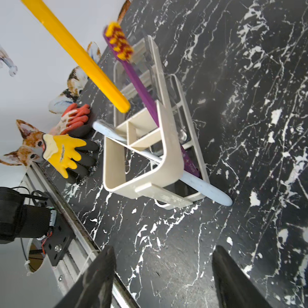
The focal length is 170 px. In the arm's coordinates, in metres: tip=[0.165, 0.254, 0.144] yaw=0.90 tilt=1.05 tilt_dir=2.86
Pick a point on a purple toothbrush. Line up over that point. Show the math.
Purple toothbrush: pixel (137, 82)
Going straight down, the gripper lands at: (229, 253)
Error right in the picture ~ -0.025 m
Error up in the picture ~ 0.132 m
Picture right, in the arm's axes = (cos(yaw), sin(yaw)) = (cos(0.90), sin(0.90)) = (0.622, 0.783)
Picture up, in the arm's axes = (-sin(yaw), cos(yaw)) = (-0.783, 0.622)
Move = error right * picture right + error up * picture up = -0.025 * (0.622, 0.783) + 0.132 * (-0.783, 0.622) = (-0.119, 0.063) m
New position = tip + move = (0.165, 0.254) + (-0.119, 0.063) = (0.046, 0.317) m
Distance to move = sqrt((-0.119)**2 + 0.063**2) = 0.135 m
Lined up to begin with (within 0.02 m)? 0.135 >= 0.02, so no
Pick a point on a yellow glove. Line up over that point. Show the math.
Yellow glove: pixel (65, 155)
Going straight down, the gripper lands at: (229, 253)
Error right in the picture ~ -0.360 m
Error up in the picture ~ 0.197 m
Picture right, in the arm's axes = (cos(yaw), sin(yaw)) = (cos(0.90), sin(0.90)) = (0.622, 0.783)
Picture up, in the arm's axes = (-sin(yaw), cos(yaw)) = (-0.783, 0.622)
Move = error right * picture right + error up * picture up = -0.360 * (0.622, 0.783) + 0.197 * (-0.783, 0.622) = (-0.378, -0.159) m
New position = tip + move = (0.165, 0.254) + (-0.378, -0.159) = (-0.213, 0.095) m
Distance to move = sqrt((-0.378)**2 + (-0.159)**2) = 0.410 m
Lined up to begin with (within 0.02 m)? 0.410 >= 0.02, so no
